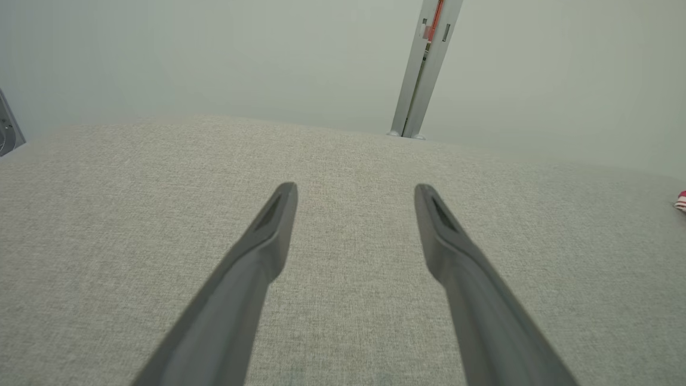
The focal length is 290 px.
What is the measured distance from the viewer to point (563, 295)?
22.5 centimetres

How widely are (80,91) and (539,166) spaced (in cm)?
98.6

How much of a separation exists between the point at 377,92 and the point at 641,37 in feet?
1.991

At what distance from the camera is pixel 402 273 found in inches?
8.71

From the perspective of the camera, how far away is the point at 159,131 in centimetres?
34.5

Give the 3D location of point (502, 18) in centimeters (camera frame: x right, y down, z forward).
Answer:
(33.7, -36.9, 57.6)

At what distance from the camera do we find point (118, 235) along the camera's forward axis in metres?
0.216

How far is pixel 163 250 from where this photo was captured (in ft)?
0.691

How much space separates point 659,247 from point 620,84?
59.2cm

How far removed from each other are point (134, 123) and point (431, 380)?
0.418m

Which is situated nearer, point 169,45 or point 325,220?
point 325,220

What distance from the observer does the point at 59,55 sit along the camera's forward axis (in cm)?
62.4

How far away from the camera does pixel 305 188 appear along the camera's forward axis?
28.4 cm

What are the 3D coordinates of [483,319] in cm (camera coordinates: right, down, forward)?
(3.0, 2.7, 6.1)

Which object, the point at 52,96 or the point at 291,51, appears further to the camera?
the point at 52,96

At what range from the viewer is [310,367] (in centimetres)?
16.7

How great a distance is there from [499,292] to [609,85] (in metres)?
0.900

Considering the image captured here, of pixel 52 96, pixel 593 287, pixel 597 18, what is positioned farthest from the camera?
pixel 52 96

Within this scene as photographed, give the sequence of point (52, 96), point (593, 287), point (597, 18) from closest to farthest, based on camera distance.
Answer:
point (593, 287)
point (597, 18)
point (52, 96)

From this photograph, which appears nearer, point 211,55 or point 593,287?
point 593,287

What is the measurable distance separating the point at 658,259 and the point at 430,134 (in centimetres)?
52.9

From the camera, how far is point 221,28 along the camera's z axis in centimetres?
59.2

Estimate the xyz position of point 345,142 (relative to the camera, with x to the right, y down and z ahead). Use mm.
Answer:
(4, -68, 385)
